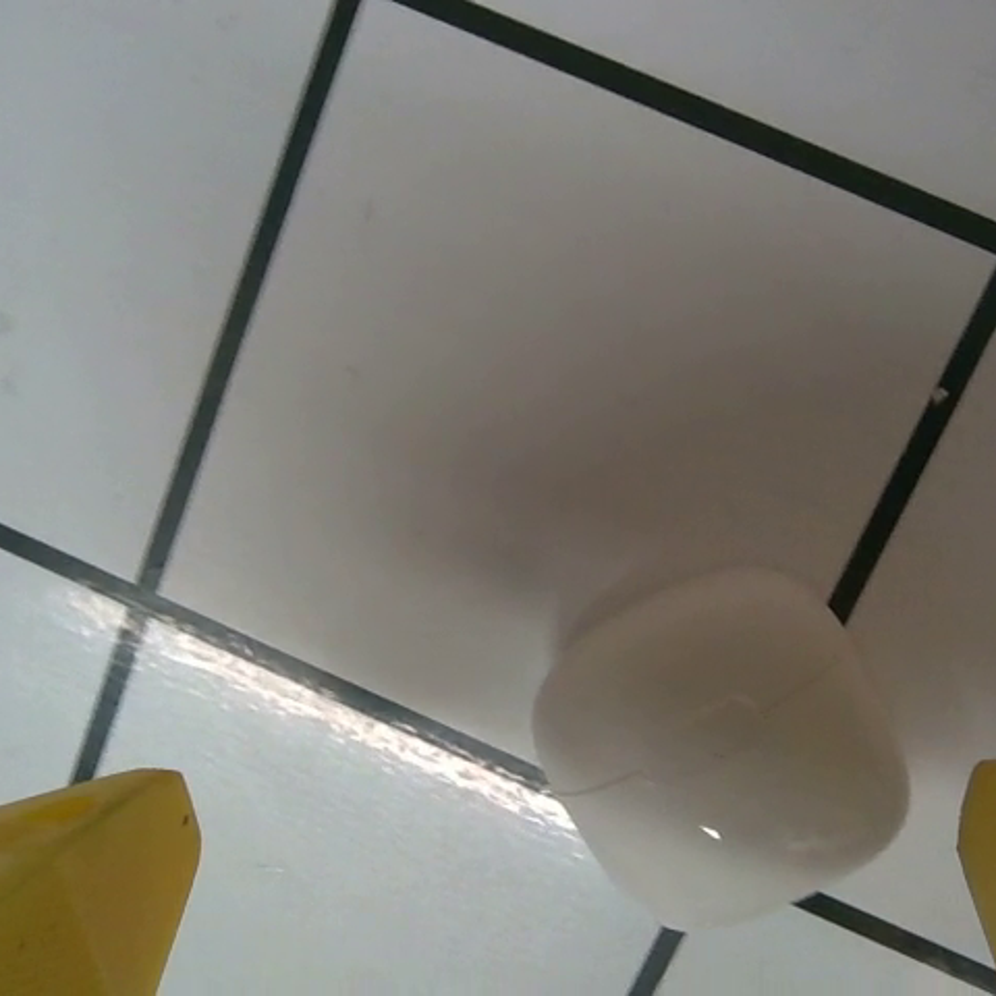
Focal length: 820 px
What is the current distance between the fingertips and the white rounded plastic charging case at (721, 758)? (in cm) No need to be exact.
3 cm
